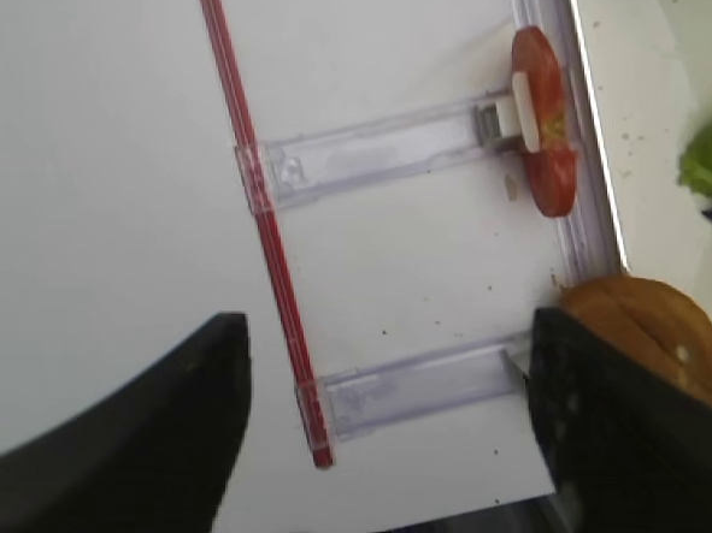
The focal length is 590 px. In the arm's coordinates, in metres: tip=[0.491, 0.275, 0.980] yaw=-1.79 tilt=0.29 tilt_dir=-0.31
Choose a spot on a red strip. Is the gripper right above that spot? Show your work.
Red strip: pixel (247, 153)
Spot straight below the gripper: (374, 234)
Error right in the picture ≈ -0.070 m
Error up in the picture ≈ 0.045 m
Picture right, in the arm's axes = (cos(yaw), sin(yaw)) = (cos(-1.79), sin(-1.79)) = (-0.217, -0.976)
Picture up, in the arm's axes = (-sin(yaw), cos(yaw)) = (0.976, -0.217)
Move = error right * picture right + error up * picture up = -0.070 * (-0.217, -0.976) + 0.045 * (0.976, -0.217) = (0.059, 0.059) m
New position = tip + move = (0.491, 0.275) + (0.059, 0.059) = (0.550, 0.334) m
Distance to move = sqrt(0.059^2 + 0.059^2) = 0.083 m
Lined up (within 0.02 m)? 0.083 >= 0.02, so no
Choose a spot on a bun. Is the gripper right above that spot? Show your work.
Bun: pixel (641, 315)
Spot straight below the gripper: (374, 234)
Error right in the picture ≈ 0.127 m
Error up in the picture ≈ -0.034 m
Picture right, in the arm's axes = (cos(yaw), sin(yaw)) = (cos(-1.79), sin(-1.79)) = (-0.217, -0.976)
Picture up, in the arm's axes = (-sin(yaw), cos(yaw)) = (0.976, -0.217)
Move = error right * picture right + error up * picture up = 0.127 * (-0.217, -0.976) + (-0.034) * (0.976, -0.217) = (-0.061, -0.117) m
New position = tip + move = (0.491, 0.275) + (-0.061, -0.117) = (0.430, 0.158) m
Distance to move = sqrt((-0.061)^2 + (-0.117)^2) = 0.132 m
Lined up (within 0.02 m)? 0.132 >= 0.02, so no
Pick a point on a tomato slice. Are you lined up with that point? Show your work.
Tomato slice: pixel (549, 166)
Spot straight below the gripper: (374, 234)
Error right in the picture ≈ 0.082 m
Error up in the picture ≈ 0.038 m
Picture right, in the arm's axes = (cos(yaw), sin(yaw)) = (cos(-1.79), sin(-1.79)) = (-0.217, -0.976)
Picture up, in the arm's axes = (-sin(yaw), cos(yaw)) = (0.976, -0.217)
Move = error right * picture right + error up * picture up = 0.082 * (-0.217, -0.976) + 0.038 * (0.976, -0.217) = (0.019, -0.088) m
New position = tip + move = (0.491, 0.275) + (0.019, -0.088) = (0.510, 0.187) m
Distance to move = sqrt(0.019^2 + (-0.088)^2) = 0.090 m
Lined up (within 0.02 m)? 0.090 >= 0.02, so no
